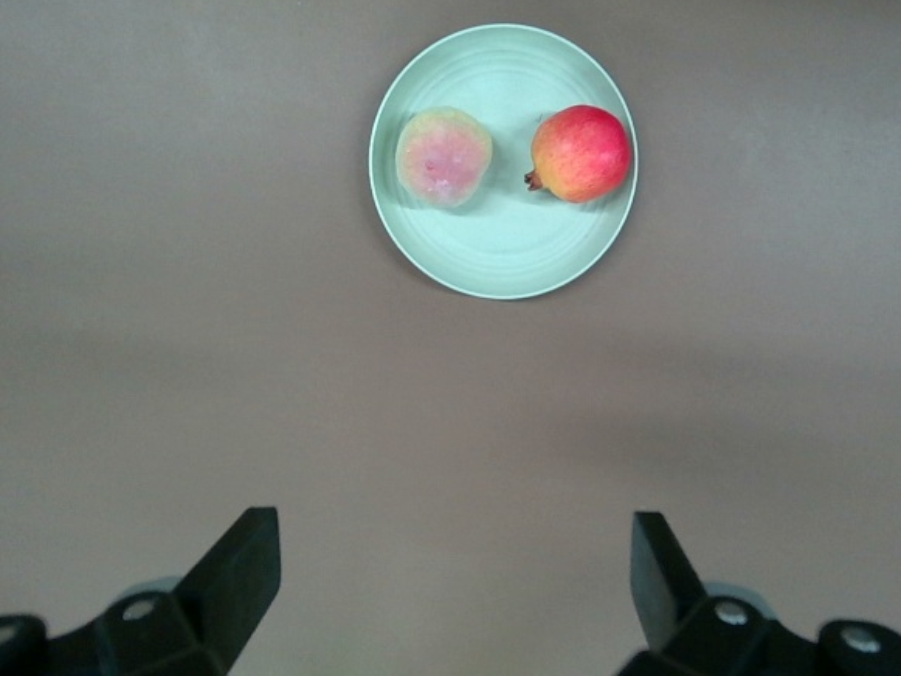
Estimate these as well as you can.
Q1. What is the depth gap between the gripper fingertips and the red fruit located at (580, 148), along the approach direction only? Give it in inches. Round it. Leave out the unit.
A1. 12

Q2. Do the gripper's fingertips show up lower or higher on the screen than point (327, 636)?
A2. Higher.

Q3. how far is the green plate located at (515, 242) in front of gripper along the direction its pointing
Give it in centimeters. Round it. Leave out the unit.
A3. 38

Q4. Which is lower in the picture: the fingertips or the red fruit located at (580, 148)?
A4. The fingertips.

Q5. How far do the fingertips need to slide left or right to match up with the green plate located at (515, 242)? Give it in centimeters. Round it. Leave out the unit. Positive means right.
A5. 3

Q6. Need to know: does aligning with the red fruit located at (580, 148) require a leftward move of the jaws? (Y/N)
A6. N.

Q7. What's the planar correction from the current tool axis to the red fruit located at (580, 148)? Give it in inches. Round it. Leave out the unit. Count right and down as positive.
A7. 3, -6

